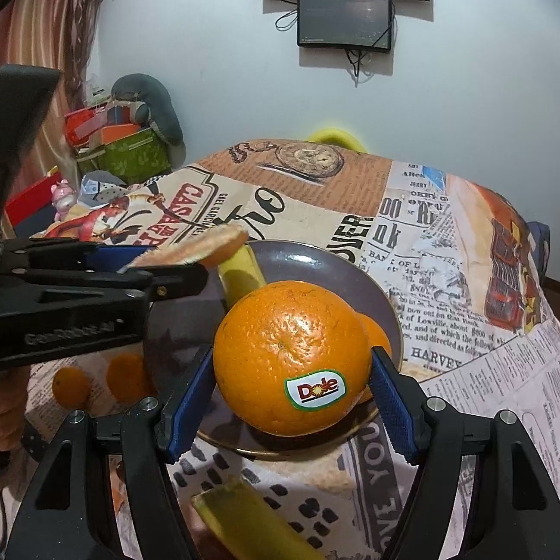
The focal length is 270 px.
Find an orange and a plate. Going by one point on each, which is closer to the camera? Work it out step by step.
Orange: at (291, 349), depth ≈ 8.8 cm
Plate: at (179, 325), depth ≈ 19.1 cm
Depths: 8.8 < 19.1
Closer to the camera: orange
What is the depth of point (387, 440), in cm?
14.7
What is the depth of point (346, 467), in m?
0.134
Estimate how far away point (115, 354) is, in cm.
18.2
